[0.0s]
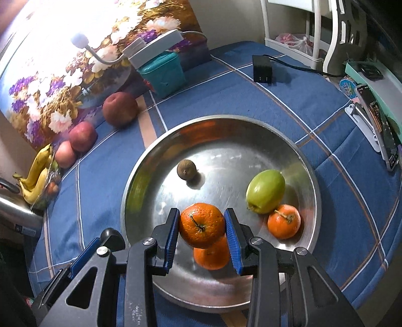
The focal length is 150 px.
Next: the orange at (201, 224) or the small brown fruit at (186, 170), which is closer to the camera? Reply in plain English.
Checking the orange at (201, 224) against the small brown fruit at (186, 170), the one with less depth is the orange.
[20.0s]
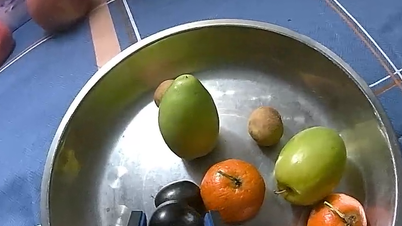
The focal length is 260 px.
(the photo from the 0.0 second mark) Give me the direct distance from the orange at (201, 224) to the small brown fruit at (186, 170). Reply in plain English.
A string stretched from the orange at (201, 224) to the small brown fruit at (186, 170) would measure 0.096 m.
